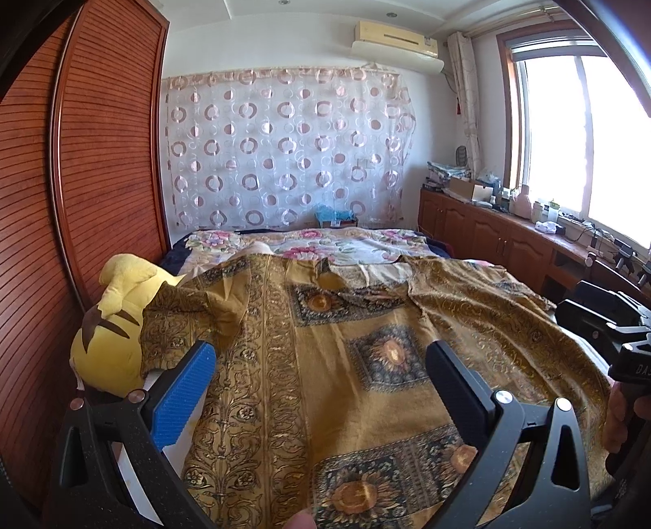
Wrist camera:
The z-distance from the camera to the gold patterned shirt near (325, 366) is 23.1 centimeters.
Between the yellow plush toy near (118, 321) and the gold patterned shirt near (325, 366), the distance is 44.9 centimeters.
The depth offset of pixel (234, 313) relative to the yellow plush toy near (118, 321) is -12.6 centimeters.
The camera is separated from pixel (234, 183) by 181.8 centimeters.
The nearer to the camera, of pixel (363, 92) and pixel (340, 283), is pixel (340, 283).
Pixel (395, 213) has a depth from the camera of 210.3 centimeters.
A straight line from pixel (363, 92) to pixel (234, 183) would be 127.8 centimeters long.
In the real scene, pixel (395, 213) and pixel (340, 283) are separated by 192.4 centimeters, point to point.
